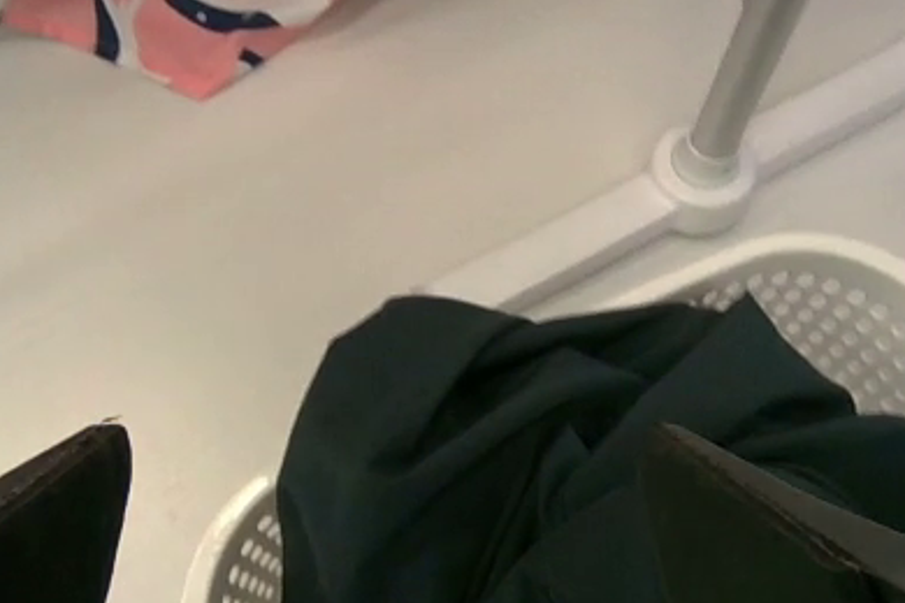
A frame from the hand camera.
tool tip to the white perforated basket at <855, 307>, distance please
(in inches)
13.4 inches.
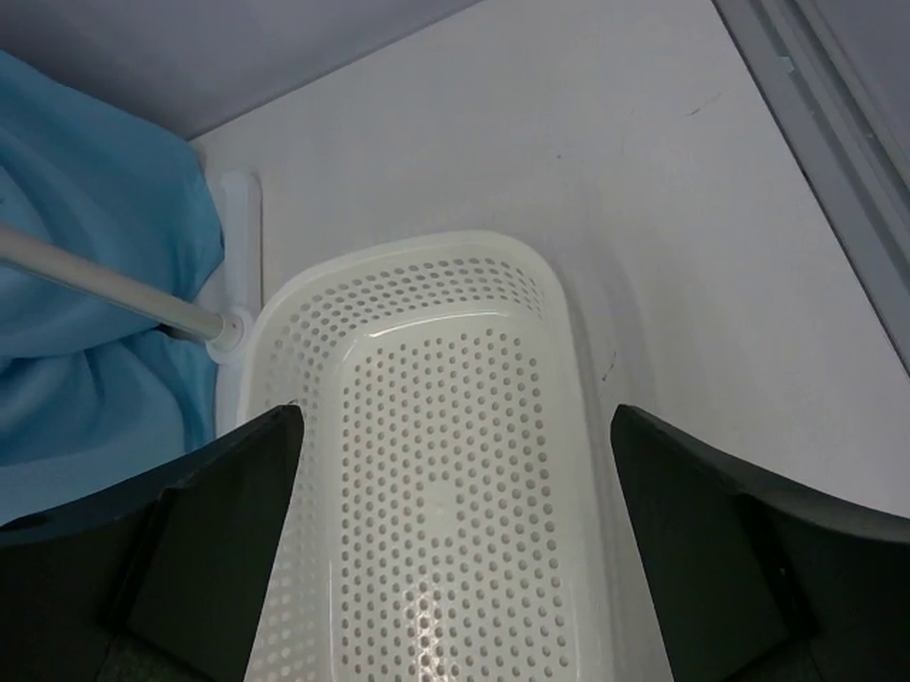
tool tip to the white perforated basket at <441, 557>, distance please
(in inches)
11.2 inches.
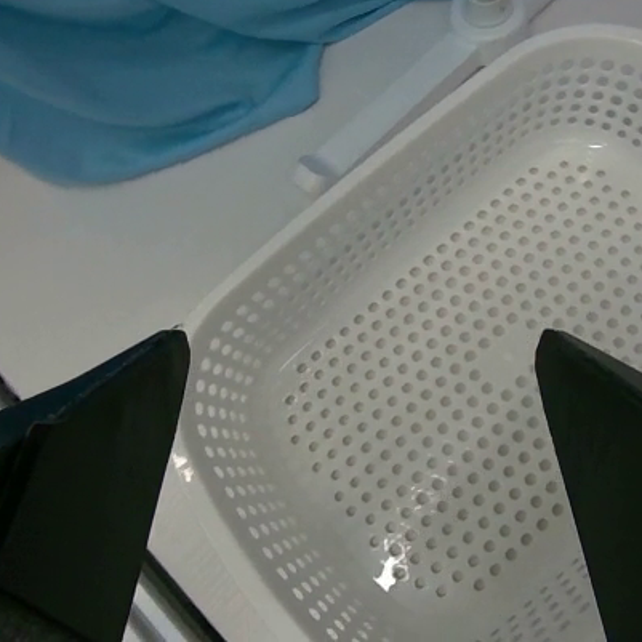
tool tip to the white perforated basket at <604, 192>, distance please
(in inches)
12.4 inches.
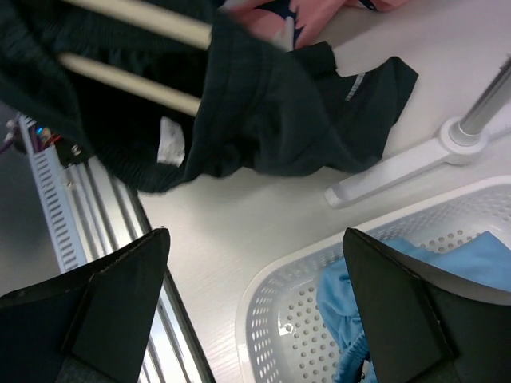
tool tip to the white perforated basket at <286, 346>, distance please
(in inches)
10.5 inches.
